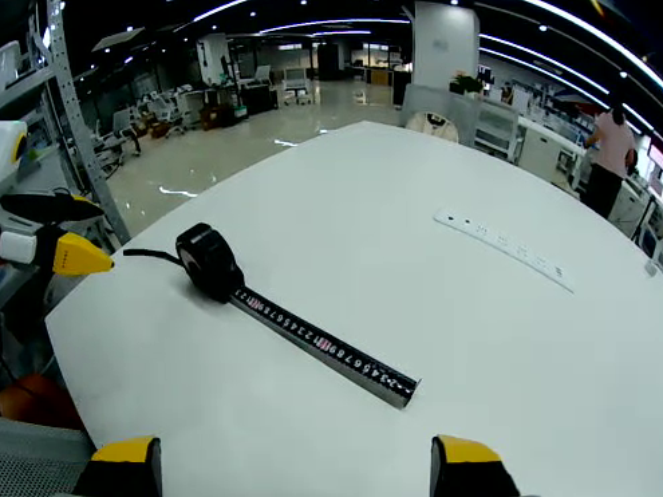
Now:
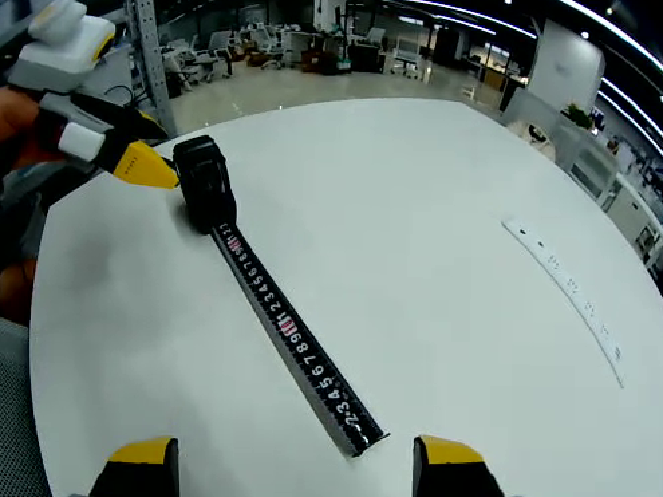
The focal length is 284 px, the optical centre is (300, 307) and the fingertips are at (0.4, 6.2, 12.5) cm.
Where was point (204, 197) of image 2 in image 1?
[219, 275]
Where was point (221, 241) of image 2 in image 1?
[242, 304]
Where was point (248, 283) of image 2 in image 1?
[281, 327]
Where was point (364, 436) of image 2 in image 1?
[407, 389]
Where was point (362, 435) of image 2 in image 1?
[405, 389]
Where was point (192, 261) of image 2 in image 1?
[225, 326]
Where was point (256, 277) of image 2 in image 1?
[285, 321]
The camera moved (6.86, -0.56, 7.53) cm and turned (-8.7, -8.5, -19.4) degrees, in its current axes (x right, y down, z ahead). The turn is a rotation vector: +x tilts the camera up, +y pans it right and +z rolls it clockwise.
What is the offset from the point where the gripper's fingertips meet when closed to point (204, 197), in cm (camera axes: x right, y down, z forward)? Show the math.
In image 1: (219, 275)
Lens distortion: too large to triangulate
Estimated depth ≈ 24.0 cm
Right of the camera ≈ -8.9 cm
Down from the camera ≈ -10.3 cm
Offset = (right, down, depth) − fingertips = (-8.9, -10.3, 24.0) − (0.4, 6.2, 12.5) = (-9.3, -16.5, 11.5) cm
Between the fingers? no
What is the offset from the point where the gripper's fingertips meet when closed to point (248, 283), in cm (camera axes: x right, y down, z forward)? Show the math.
In image 1: (281, 327)
Lens distortion: small
Corrected for the turn = (281, 327) rotated by (8.7, 8.5, 19.4) degrees = (324, 284)
Parallax in x = 324 − 248 = 76 px
Pixels from centre = 324 − 300 = 24 px
Depth = (focal length × move right − pixels from centre × move ahead) / parallax = (284 × 6.86 − 24 × 7.53) / 76 = (1948.24 − 180.72) / 76 = 1767.52 / 76 = 23.3 cm
Right of the camera = (x − centre x) × depth / focal length = (248 − 300) × 23.3 / 284 = -4.3 cm
Down from the camera = (y − centre y) × depth / focal length = (283 − 307) × 23.3 / 284 = -2.0 cm
Offset = (right, down, depth) − fingertips = (-4.3, -2.0, 23.3) − (0.4, 6.2, 12.5) = (-4.7, -8.2, 10.8) cm
Between the fingers? no
